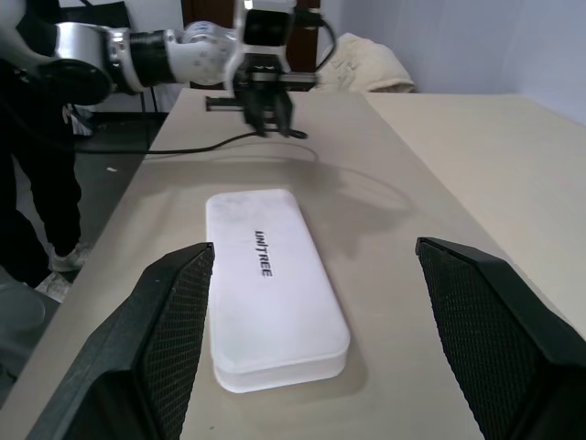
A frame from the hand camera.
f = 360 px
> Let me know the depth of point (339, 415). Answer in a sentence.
Point (339, 415) appears at a camera distance of 20.9 cm.
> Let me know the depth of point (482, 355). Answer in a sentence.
Point (482, 355) appears at a camera distance of 7.0 cm.
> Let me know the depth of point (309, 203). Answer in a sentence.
Point (309, 203) appears at a camera distance of 39.7 cm.
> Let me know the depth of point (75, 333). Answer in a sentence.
Point (75, 333) appears at a camera distance of 25.0 cm.
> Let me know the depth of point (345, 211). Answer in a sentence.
Point (345, 211) appears at a camera distance of 38.6 cm.
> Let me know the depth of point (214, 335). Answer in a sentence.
Point (214, 335) appears at a camera distance of 22.5 cm.
